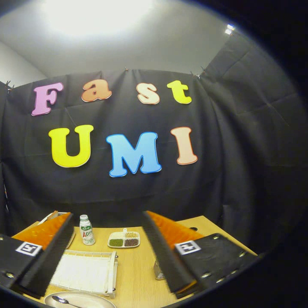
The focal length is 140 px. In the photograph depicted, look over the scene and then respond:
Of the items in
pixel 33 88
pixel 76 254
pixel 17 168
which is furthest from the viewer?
pixel 33 88

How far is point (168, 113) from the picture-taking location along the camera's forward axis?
106.0cm

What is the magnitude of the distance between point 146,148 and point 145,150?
0.020 metres

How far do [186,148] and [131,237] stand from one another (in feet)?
2.526

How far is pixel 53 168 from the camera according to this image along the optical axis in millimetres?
729

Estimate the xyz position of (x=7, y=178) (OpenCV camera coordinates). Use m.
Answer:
(-1.034, 0.209, 0.577)

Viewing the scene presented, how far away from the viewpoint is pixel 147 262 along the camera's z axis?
1.263 feet

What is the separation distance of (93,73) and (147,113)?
64.0 cm

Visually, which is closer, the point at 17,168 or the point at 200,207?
the point at 17,168

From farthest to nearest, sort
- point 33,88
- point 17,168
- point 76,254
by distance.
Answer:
1. point 33,88
2. point 17,168
3. point 76,254

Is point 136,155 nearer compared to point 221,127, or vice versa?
point 136,155

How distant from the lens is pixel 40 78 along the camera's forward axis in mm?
1405

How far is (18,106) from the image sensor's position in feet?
2.193

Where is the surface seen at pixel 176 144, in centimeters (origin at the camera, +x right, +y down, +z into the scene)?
(16.8, -7.6, 102.2)

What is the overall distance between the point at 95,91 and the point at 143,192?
36.21 inches

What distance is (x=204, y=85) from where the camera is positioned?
46.38 inches

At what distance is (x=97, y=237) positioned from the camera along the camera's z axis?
0.569 meters

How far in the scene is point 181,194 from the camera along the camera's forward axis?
3.175ft

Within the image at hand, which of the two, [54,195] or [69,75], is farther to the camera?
[69,75]

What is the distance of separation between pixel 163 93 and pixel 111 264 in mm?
1274

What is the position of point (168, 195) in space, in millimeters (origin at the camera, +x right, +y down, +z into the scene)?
(110, 321, 938)

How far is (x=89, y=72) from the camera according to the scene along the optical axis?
3.078 feet

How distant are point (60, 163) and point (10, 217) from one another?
71.4cm
